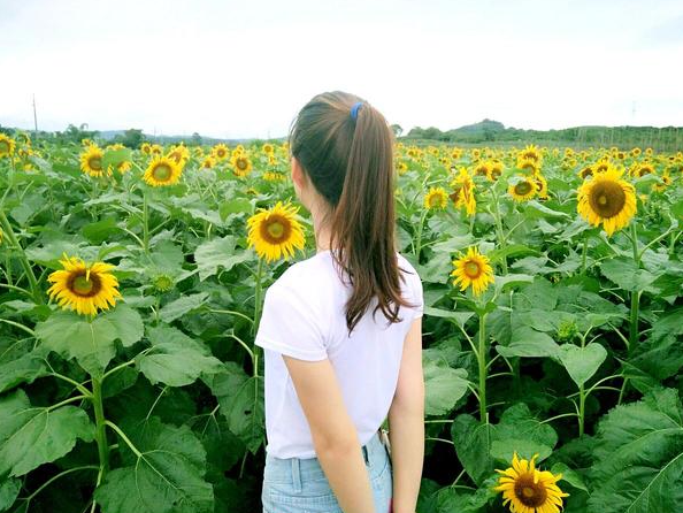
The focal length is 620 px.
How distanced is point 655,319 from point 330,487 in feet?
6.20

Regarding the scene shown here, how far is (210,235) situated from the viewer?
3623 mm

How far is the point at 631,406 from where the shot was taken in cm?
196

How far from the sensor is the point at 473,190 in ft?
13.2

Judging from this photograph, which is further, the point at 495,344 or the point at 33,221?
the point at 33,221

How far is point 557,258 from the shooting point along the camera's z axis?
4.07 metres

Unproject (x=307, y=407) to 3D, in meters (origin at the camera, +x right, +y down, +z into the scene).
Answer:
(-0.08, 0.34, 1.39)

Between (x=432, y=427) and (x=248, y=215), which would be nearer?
(x=432, y=427)

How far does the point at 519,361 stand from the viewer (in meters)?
2.67

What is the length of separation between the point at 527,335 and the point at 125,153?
281 cm

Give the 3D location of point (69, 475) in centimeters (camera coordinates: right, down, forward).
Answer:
(-100, 81, 230)

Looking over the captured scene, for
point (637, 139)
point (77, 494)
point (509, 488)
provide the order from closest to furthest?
point (509, 488) → point (77, 494) → point (637, 139)

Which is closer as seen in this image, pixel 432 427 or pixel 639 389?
pixel 639 389

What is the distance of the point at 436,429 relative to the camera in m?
2.56

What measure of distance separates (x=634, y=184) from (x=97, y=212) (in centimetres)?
332

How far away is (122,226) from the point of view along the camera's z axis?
3.53 metres

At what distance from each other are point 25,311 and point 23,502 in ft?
2.19

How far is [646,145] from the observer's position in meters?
23.4

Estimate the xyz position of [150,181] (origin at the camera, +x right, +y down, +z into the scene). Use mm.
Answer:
(-1262, -497, 4089)

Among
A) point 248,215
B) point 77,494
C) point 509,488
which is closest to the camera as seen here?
point 509,488

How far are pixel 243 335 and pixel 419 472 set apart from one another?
1.19 metres

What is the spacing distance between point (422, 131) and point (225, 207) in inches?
899

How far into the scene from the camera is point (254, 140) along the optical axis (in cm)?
1133
